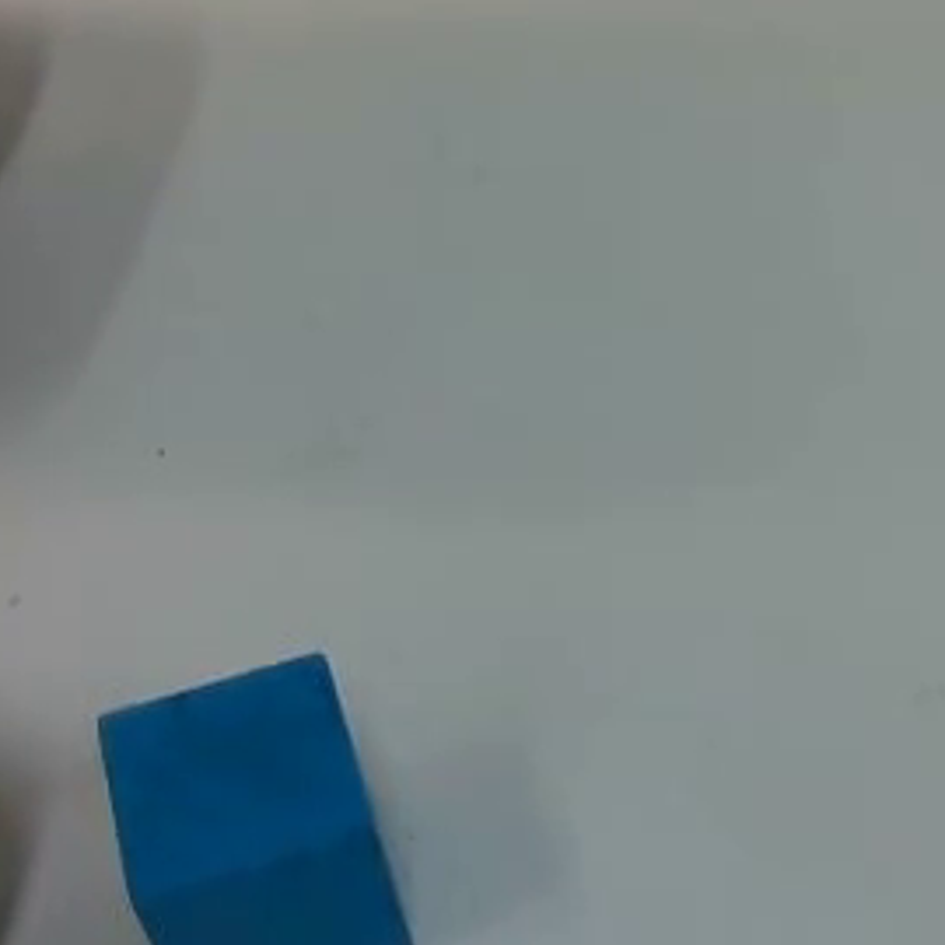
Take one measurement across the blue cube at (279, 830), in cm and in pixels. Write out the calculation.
Real size ≈ 4.9 cm
Edge pixels: (122, 878), (370, 803)
Apparent size = √((370 − 122)² + (878 − 803)²) = 259 px
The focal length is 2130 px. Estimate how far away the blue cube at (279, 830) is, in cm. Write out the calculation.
Distance from the camera = focal length × real size / apparent size = 2130 × 4.9 / 259 = 40.3 cm
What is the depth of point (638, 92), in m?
0.649
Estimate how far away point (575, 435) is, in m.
0.554
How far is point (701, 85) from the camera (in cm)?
64.9
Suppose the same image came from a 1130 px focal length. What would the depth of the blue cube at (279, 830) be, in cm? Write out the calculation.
Distance from the camera = focal length × real size / apparent size = 1130 × 4.9 / 259 = 21.4 cm
